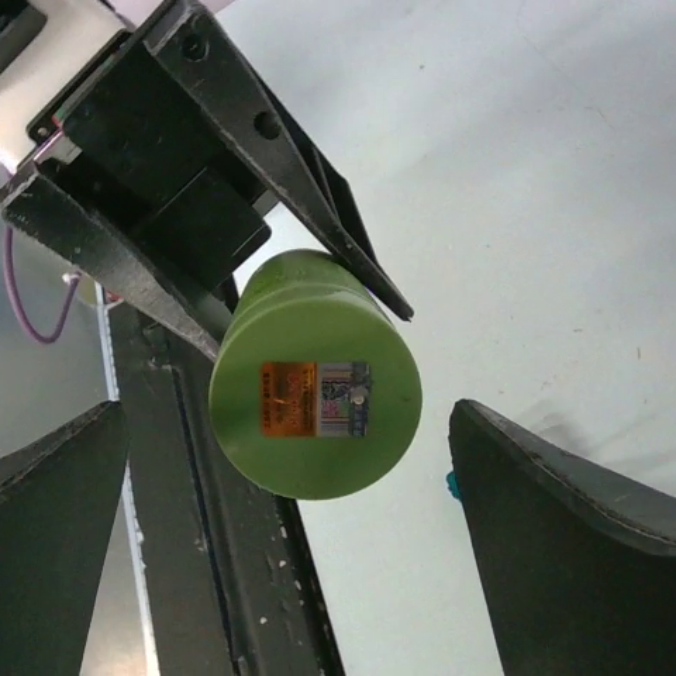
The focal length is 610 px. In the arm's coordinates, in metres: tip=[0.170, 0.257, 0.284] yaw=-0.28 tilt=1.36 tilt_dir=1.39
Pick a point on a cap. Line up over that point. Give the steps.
Cap: at (316, 393)
Spot straight below the gripper: (469, 543)
Offset right in the image ≈ 0.012 m (as if seen from straight overhead; perspective puts the point's pixel left of the landing spot)
Offset up in the image ≈ -0.001 m
Image right, in the arm's axes = (cos(yaw), sin(yaw)) = (cos(-0.28), sin(-0.28)) = (0.961, -0.276)
Image up, in the arm's axes = (-sin(yaw), cos(yaw)) = (0.276, 0.961)
Move = offset right × image right + offset up × image up = 0.012 × (0.961, -0.276) + (-0.001) × (0.276, 0.961) = (0.011, -0.004) m
Target = tip + move = (0.170, 0.257) + (0.011, -0.004) = (0.181, 0.253) m
Distance to move = √(0.011² + (-0.004)²) = 0.012 m
Lined up before the move (within 0.02 m)? 0.012 < 0.02, so yes
